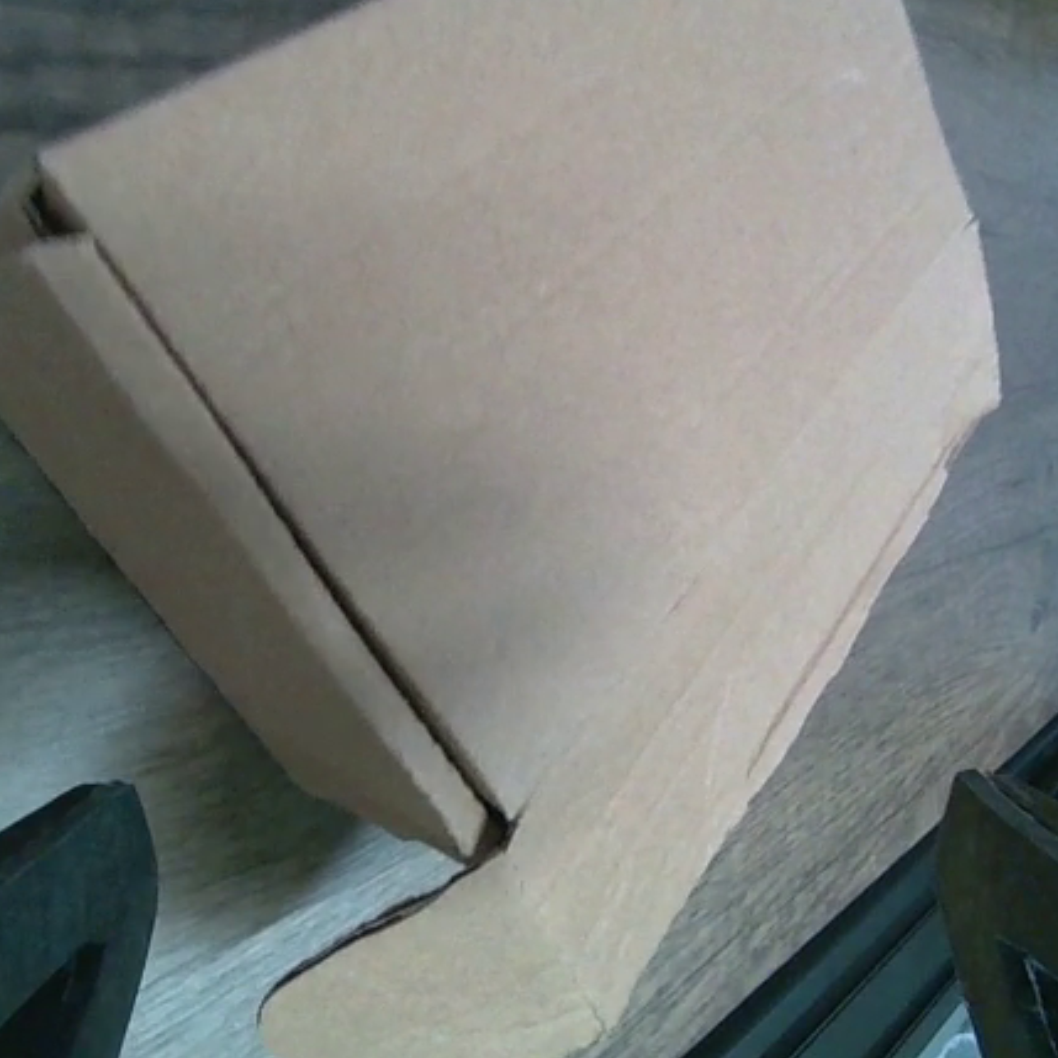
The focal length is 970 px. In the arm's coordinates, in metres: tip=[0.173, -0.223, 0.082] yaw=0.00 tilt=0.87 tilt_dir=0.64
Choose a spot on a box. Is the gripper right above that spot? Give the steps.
Box: at (506, 358)
Where the gripper would land: (360, 773)
Error right in the image ≈ 0.016 m
Error up in the image ≈ 0.052 m
Image right, in the arm's axes = (cos(yaw), sin(yaw)) = (cos(0.00), sin(0.00)) = (1.000, 0.000)
Image up, in the arm's axes = (-sin(yaw), cos(yaw)) = (0.000, 1.000)
Move = error right * image right + error up * image up = 0.016 * (1.000, 0.000) + 0.052 * (0.000, 1.000) = (0.016, 0.052) m
Goal = tip + move = (0.173, -0.223) + (0.016, 0.052) = (0.189, -0.171) m
Distance to move = sqrt(0.016^2 + 0.052^2) = 0.054 m
Lined up (within 0.02 m)? 0.054 >= 0.02, so no
